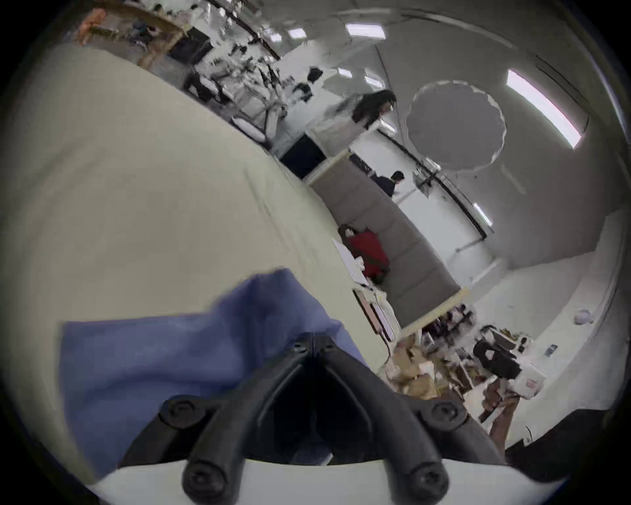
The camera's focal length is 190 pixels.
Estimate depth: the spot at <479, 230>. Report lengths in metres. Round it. about 4.24 metres
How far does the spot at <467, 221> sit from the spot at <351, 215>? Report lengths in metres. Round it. about 5.66 metres
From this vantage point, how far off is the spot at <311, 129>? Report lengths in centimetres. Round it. about 132 centimetres
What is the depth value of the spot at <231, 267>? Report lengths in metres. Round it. about 0.22 metres
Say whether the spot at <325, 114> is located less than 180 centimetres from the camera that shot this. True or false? true
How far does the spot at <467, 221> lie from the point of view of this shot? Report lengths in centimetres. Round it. about 446 centimetres
